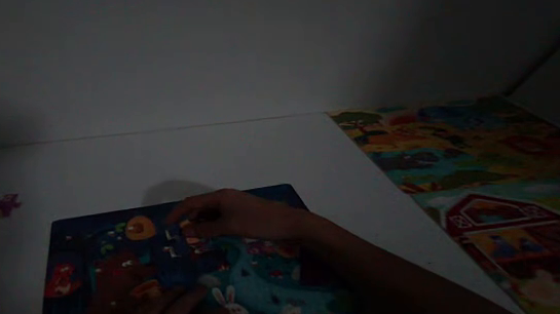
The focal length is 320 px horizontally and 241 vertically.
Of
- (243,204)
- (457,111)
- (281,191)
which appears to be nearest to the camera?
(243,204)

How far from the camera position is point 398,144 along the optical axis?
0.557 m

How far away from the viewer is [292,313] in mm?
314

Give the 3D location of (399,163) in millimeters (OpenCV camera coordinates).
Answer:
(156, 13, 520)

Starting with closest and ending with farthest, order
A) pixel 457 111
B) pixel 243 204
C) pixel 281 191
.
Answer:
pixel 243 204
pixel 281 191
pixel 457 111

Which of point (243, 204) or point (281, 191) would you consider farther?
point (281, 191)

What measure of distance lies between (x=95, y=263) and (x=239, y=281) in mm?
157

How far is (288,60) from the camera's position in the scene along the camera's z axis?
0.579 m

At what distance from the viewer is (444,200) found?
0.475 metres

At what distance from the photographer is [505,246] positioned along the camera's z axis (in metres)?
0.431

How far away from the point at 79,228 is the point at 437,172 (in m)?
0.483

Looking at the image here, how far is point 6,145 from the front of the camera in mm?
412

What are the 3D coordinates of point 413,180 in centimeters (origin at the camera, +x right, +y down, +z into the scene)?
(16.5, 4.2, 49.6)

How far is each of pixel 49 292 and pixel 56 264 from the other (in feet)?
0.119

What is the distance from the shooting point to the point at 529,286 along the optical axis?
393 millimetres

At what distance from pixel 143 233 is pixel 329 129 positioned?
370 mm

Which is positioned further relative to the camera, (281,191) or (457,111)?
(457,111)

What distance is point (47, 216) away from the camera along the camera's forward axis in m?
0.340

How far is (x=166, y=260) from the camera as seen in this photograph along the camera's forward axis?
327 millimetres

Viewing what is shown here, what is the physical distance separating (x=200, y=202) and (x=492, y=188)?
1.265 feet

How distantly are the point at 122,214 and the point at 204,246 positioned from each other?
0.385 ft

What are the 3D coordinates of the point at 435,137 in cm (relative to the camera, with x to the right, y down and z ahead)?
(22.3, -3.8, 58.3)
